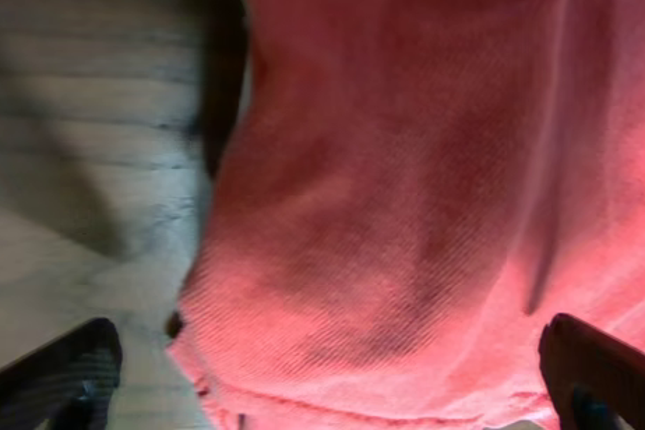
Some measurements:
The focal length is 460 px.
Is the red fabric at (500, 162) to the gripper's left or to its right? right
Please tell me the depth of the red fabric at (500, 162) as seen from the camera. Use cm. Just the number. 8.4
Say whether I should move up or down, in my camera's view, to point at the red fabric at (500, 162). up
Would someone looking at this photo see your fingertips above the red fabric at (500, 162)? no
